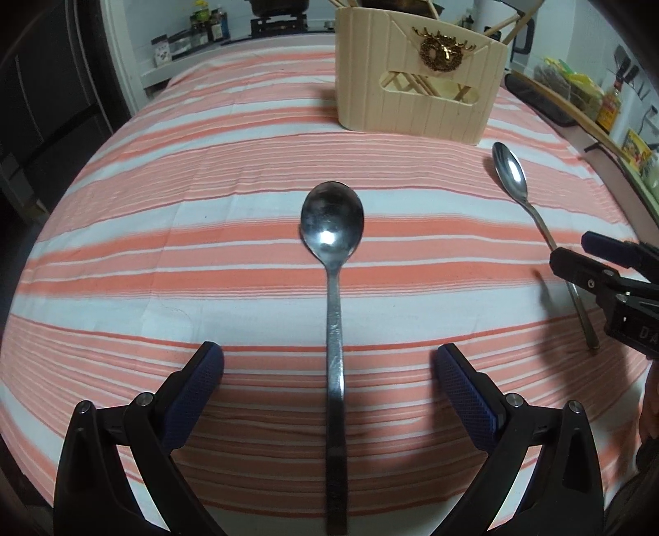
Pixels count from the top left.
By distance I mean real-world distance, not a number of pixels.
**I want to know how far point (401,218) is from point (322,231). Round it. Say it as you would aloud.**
six centimetres

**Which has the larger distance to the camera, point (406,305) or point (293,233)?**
point (293,233)

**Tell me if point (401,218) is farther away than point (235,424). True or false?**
true

